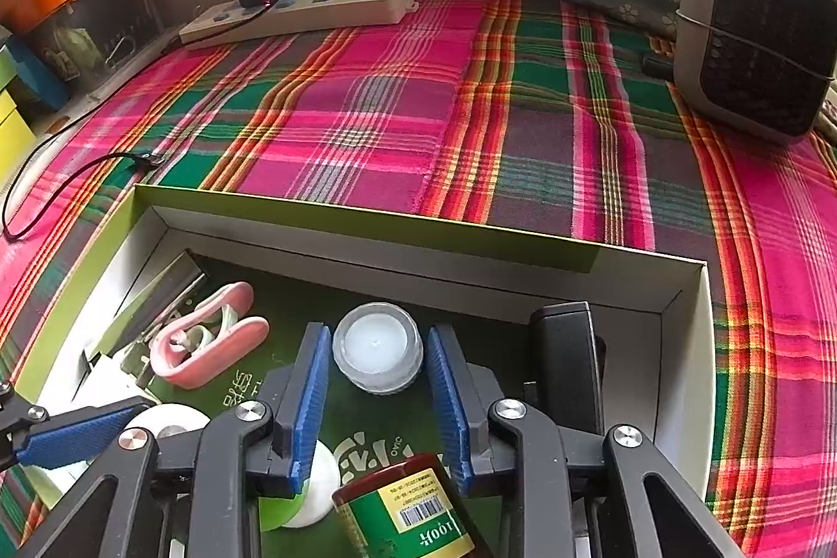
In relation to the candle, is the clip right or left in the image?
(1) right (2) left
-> 2
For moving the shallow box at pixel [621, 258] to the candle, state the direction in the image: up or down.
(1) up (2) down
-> 2
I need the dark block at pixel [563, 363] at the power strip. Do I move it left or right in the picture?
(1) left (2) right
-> 1
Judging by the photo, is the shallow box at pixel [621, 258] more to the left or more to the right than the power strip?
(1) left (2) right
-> 2
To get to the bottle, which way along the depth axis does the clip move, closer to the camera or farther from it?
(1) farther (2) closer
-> 2
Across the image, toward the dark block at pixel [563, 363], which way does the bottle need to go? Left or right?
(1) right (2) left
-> 1
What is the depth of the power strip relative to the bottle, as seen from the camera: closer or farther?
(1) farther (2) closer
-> 1
